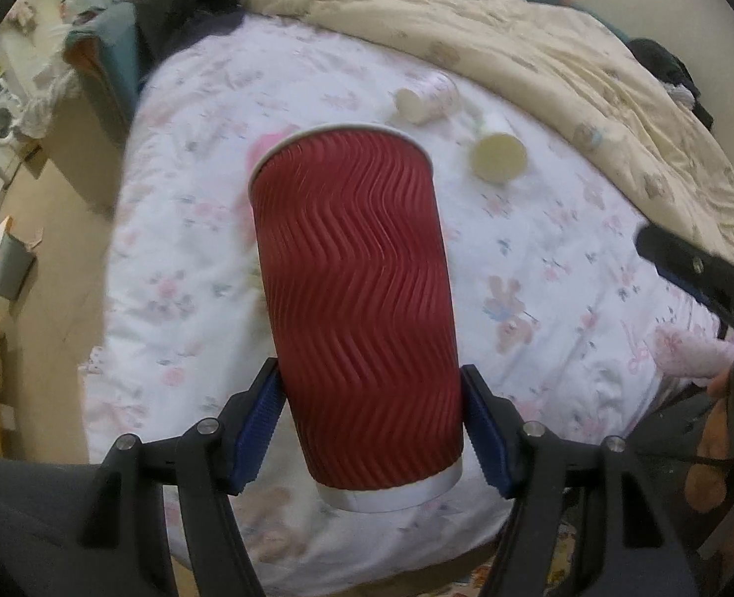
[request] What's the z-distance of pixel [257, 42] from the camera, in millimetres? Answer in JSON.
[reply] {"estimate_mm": 433}
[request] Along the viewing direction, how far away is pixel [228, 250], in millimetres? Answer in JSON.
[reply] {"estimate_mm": 263}
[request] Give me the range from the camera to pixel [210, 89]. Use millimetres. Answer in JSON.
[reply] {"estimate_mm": 359}
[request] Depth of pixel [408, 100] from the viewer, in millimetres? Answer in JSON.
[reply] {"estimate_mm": 337}
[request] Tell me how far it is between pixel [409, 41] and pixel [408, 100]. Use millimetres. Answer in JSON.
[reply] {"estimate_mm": 226}
